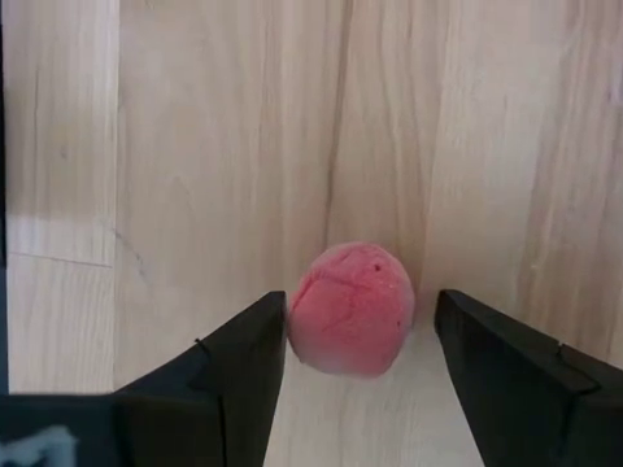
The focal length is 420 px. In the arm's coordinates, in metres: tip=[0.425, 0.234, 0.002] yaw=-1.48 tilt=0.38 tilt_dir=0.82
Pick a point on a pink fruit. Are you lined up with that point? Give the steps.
Pink fruit: pixel (352, 309)
Spot straight below the gripper: (362, 305)
Gap right in the picture ≈ 0.000 m
Gap up in the picture ≈ 0.002 m
Picture right, in the arm's axes = (cos(yaw), sin(yaw)) = (cos(-1.48), sin(-1.48)) = (0.091, -0.996)
Picture up, in the arm's axes = (-sin(yaw), cos(yaw)) = (0.996, 0.091)
Move = gap right · picture right + gap up · picture up = 0.000 · (0.091, -0.996) + 0.002 · (0.996, 0.091) = (0.002, 0.000) m
Goal = tip + move = (0.425, 0.234) + (0.002, 0.000) = (0.427, 0.234) m
Distance to move = √(0.002² + 0.000²) = 0.002 m
Lined up (within 0.02 m)? 0.002 < 0.02, so yes
